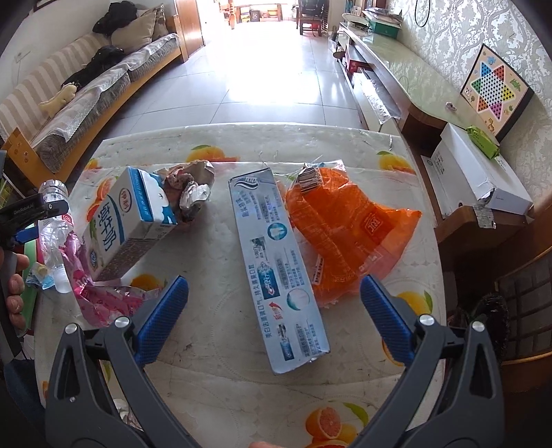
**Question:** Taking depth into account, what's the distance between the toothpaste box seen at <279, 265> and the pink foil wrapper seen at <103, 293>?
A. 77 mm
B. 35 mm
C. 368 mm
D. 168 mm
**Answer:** D

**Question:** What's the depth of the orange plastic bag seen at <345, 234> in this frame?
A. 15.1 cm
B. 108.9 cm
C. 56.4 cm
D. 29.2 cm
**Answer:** A

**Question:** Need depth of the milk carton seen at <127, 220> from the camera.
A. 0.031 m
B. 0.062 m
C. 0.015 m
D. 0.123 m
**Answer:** D

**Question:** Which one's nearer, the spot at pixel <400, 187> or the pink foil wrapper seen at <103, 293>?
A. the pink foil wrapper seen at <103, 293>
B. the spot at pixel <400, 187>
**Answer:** A

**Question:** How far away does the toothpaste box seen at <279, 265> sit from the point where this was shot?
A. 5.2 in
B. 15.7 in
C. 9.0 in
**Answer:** A

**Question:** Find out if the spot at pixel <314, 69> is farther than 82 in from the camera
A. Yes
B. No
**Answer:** B

